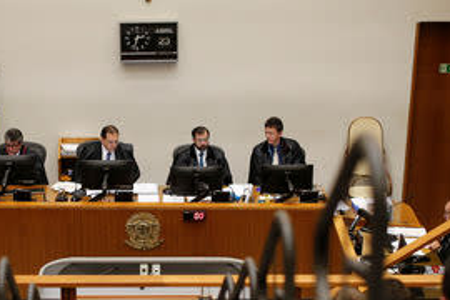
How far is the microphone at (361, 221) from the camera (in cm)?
534.0
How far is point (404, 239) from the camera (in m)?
5.324
